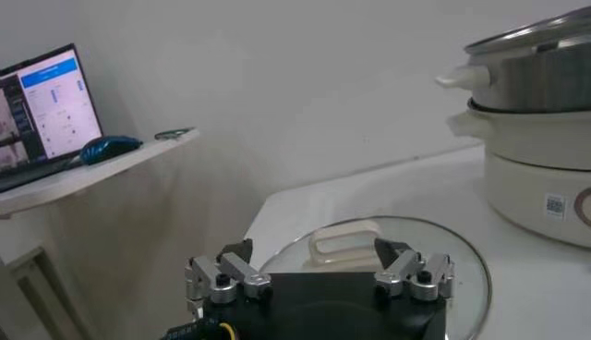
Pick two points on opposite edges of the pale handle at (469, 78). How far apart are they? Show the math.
Physical size ~ 6.4 cm
Endpoints: (436, 78), (489, 78)
Size in the image = 489 - 436 = 53 px
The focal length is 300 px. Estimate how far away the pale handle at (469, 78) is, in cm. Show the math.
Depth = focal length * physical size / size in the image = 300 * 6.4 / 53 = 36.2 cm
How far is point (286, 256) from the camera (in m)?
0.460
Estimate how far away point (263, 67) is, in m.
0.688
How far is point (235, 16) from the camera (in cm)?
66.3
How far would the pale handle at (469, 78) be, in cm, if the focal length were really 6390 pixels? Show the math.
Depth = focal length * physical size / size in the image = 6390 * 6.4 / 53 = 771.6 cm
